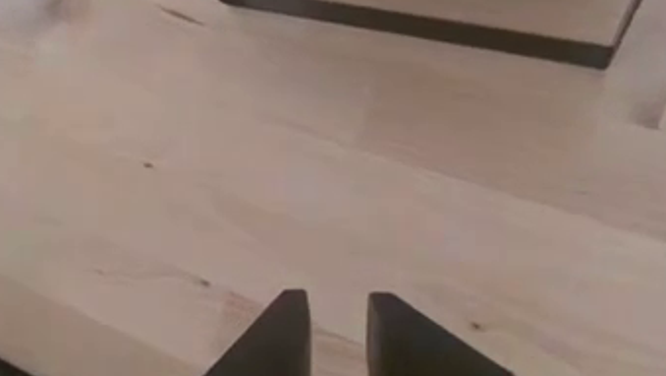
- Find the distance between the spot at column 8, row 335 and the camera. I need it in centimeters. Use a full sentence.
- By my estimate, the spot at column 8, row 335 is 38 cm from the camera.
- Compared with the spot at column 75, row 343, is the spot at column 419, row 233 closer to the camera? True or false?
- True
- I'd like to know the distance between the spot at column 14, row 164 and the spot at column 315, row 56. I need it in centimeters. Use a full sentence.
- From the spot at column 14, row 164 to the spot at column 315, row 56 it is 21 cm.
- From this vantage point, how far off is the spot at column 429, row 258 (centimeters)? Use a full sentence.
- In camera coordinates, the spot at column 429, row 258 has a depth of 32 cm.
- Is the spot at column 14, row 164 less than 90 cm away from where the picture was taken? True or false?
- True
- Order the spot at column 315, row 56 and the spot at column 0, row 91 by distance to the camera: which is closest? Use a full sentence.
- In the comparison between the spot at column 315, row 56 and the spot at column 0, row 91, the closer to the camera is the spot at column 315, row 56.
